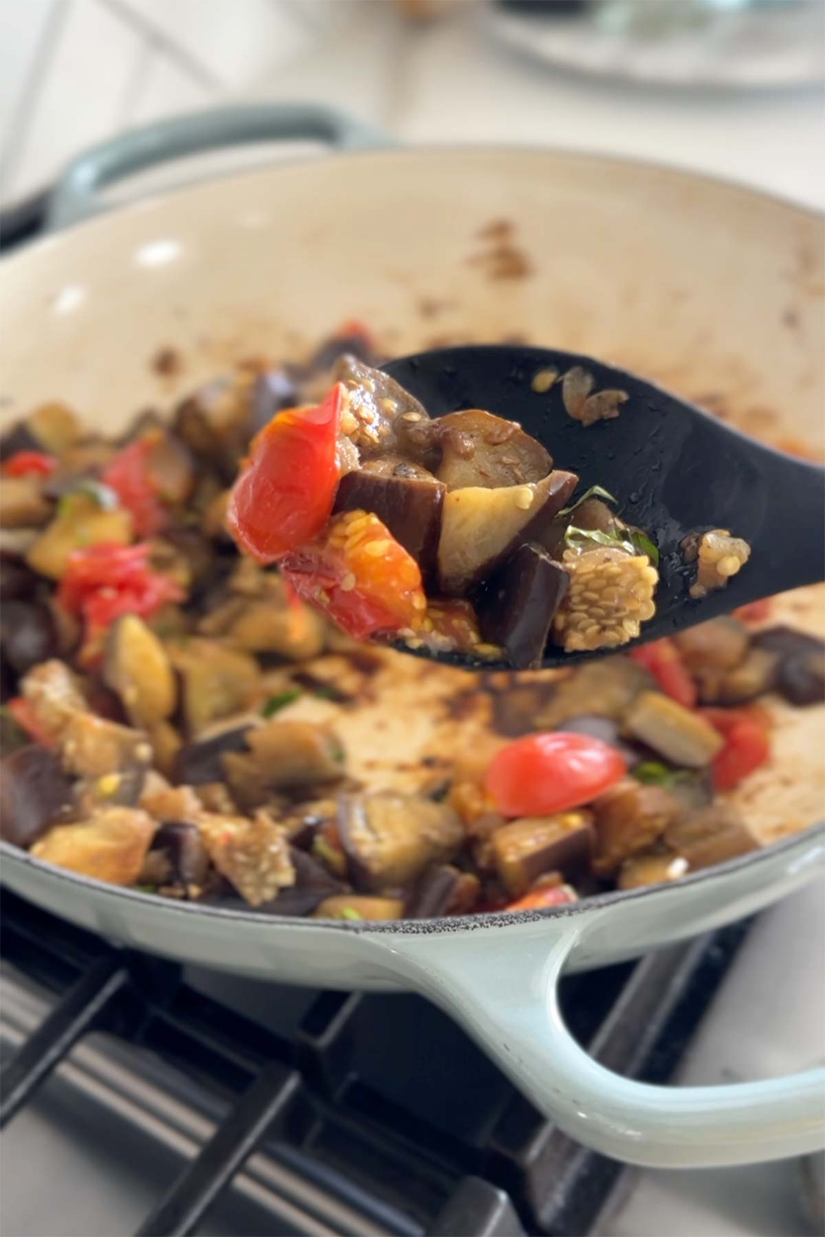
Q: What would a ruler say the cooked eggplant cube at (491,528) is, lengthwise? Round it.
A: ~2 centimetres
Q: In this picture, how far from the camera is the cooked eggplant cube at (491,528)? Round it.
A: ~23 centimetres
Q: How far back from the lens is the roasted cherry tomato at (289,482)? Round it.
A: ~23 centimetres
